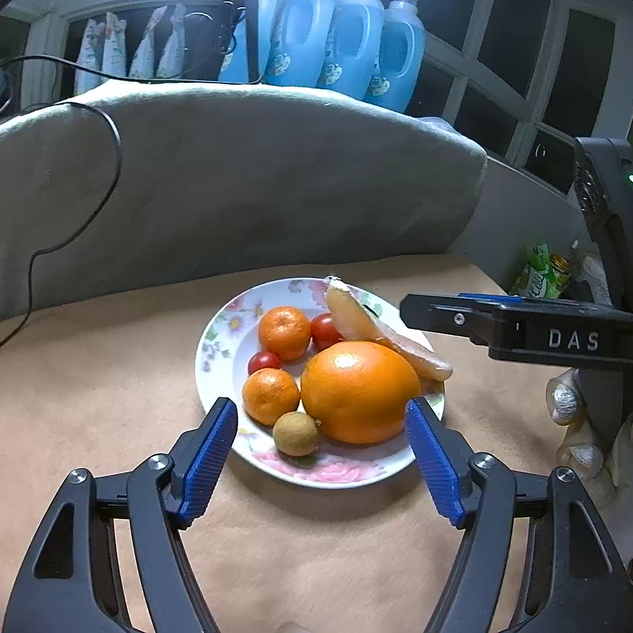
Prompt: Which one is farther, camera-wise: the small brown round fruit at [296, 436] or the flowered plate?
Response: The flowered plate.

Prompt: Quick check: the small brown round fruit at [296, 436] wider than 1 centimeter? Yes or no?
Response: Yes.

